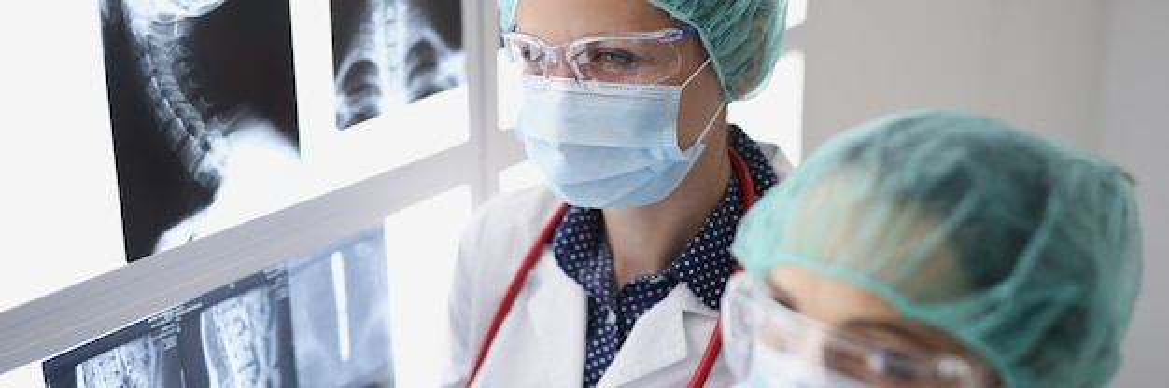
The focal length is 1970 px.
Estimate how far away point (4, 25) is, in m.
1.364
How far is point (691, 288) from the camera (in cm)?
150.4
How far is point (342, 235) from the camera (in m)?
1.682
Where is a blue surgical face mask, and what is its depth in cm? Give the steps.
Pixel: (605, 140)
Edges: (516, 124), (697, 155)
Size in pixels = √((697 − 516)² + (155 − 124)²) = 184 px
True size ≈ 14.0 cm
Depth = focal length × true size / size in pixels = 1970 × 14.0 / 184 = 149.9 cm
